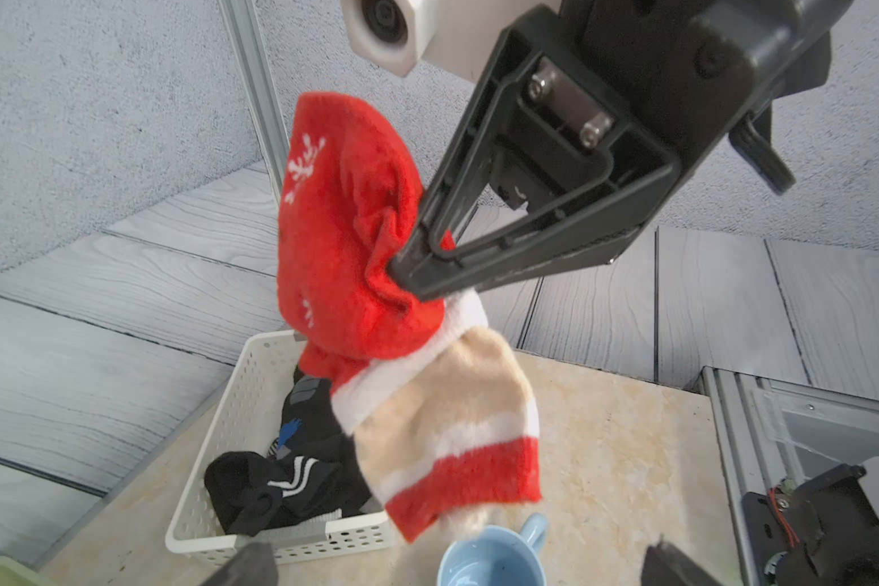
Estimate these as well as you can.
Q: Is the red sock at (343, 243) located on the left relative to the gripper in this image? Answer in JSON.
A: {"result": true}
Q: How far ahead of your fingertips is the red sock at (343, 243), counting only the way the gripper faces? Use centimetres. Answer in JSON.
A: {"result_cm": 5.0}
